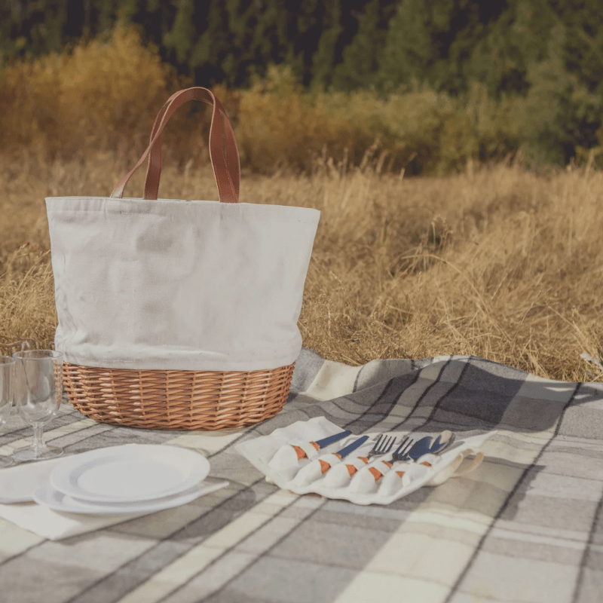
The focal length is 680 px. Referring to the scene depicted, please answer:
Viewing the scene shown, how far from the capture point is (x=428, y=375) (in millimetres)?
1515

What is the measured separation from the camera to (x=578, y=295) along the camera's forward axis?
2650 millimetres

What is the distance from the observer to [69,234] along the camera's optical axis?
1.27 metres

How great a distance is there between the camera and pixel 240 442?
3.34 feet

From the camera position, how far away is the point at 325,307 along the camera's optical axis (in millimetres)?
2111

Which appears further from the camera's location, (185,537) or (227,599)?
(185,537)

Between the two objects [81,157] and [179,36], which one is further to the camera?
[179,36]

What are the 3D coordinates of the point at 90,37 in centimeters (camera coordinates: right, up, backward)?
(-244, 306, -784)

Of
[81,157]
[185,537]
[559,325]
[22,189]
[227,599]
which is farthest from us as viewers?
[81,157]

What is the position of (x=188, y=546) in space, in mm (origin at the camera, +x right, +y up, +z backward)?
(-133, -288, -797)

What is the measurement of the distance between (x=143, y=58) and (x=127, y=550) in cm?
709

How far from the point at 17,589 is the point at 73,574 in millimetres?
56

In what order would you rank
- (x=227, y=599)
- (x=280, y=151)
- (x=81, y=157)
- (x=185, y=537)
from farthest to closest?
1. (x=280, y=151)
2. (x=81, y=157)
3. (x=185, y=537)
4. (x=227, y=599)

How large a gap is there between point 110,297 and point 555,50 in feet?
22.6

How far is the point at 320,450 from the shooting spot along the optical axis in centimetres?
105

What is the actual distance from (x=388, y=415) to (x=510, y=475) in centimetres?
37

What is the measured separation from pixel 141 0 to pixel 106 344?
8.29 m

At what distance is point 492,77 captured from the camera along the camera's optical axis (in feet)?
25.7

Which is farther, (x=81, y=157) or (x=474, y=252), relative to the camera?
(x=81, y=157)

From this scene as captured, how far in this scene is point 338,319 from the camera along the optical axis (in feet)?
6.89

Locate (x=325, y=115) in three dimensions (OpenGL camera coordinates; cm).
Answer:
(28, 214, -782)

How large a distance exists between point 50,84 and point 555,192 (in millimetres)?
4964

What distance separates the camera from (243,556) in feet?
2.56
